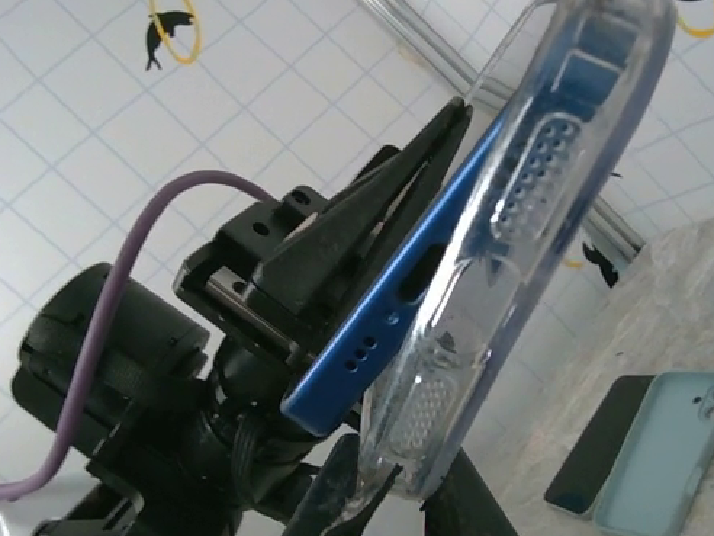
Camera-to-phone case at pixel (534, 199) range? 2.2in
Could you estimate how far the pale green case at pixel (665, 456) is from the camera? 16.8in
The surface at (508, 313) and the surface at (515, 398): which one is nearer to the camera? the surface at (508, 313)
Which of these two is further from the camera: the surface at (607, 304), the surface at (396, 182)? the surface at (607, 304)
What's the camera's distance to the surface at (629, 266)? 29.6in
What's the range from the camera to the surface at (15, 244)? 26.7in
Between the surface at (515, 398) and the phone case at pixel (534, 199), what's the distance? 30.0in
